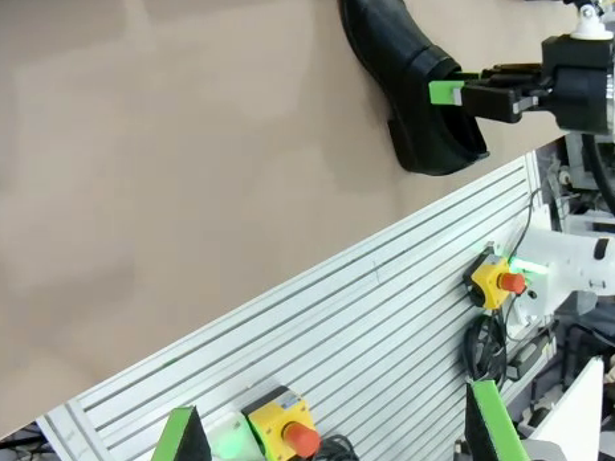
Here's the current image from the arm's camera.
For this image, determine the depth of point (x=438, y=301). 83.9 cm
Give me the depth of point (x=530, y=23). 72.9 cm
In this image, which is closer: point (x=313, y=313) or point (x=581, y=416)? point (x=313, y=313)
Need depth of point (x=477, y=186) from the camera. 87.9 cm
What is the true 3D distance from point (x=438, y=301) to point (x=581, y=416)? 66.0 cm
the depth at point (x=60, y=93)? 34.8 cm
